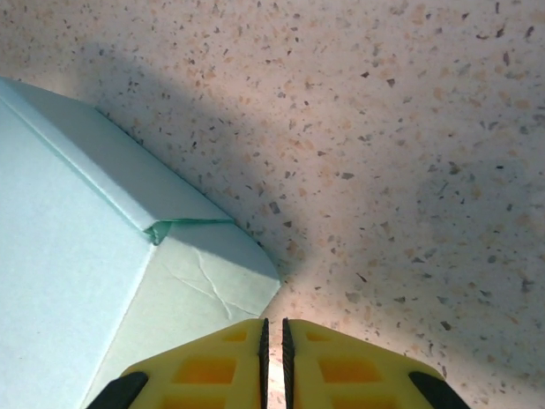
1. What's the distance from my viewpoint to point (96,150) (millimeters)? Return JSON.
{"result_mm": 119}
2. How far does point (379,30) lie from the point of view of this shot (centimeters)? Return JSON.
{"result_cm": 10.7}
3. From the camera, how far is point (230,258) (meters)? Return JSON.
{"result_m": 0.106}
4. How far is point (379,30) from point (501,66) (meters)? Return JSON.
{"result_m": 0.036}
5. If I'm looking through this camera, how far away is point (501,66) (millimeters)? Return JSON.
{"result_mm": 92}
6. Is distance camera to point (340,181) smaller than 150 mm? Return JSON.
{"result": true}
